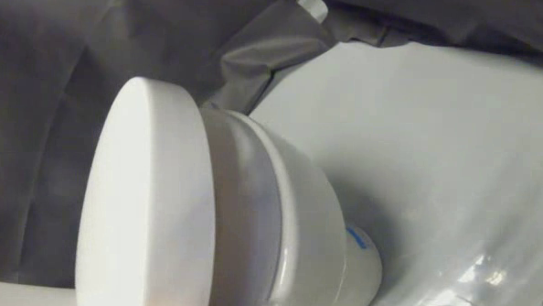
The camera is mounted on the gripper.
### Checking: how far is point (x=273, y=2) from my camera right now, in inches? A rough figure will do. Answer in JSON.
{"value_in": 31}

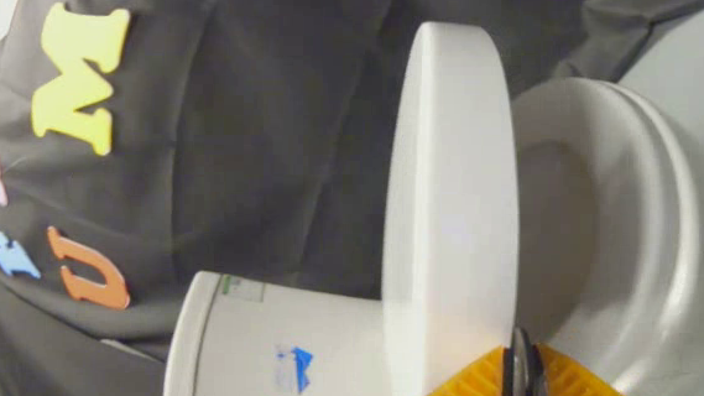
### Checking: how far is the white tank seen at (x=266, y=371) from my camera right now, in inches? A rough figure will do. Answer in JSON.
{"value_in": 19}

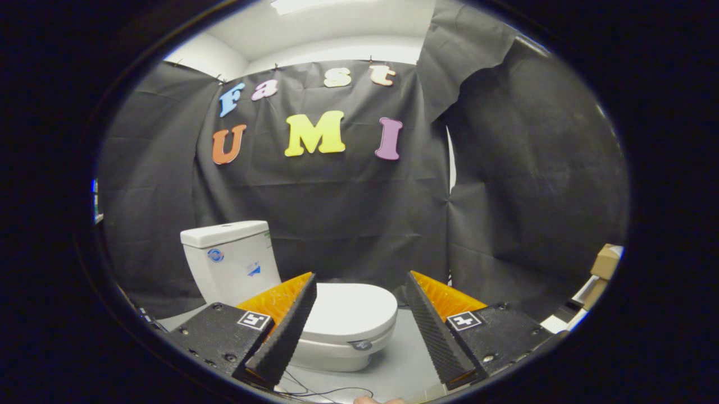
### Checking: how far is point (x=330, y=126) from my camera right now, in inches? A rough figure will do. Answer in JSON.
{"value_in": 42}

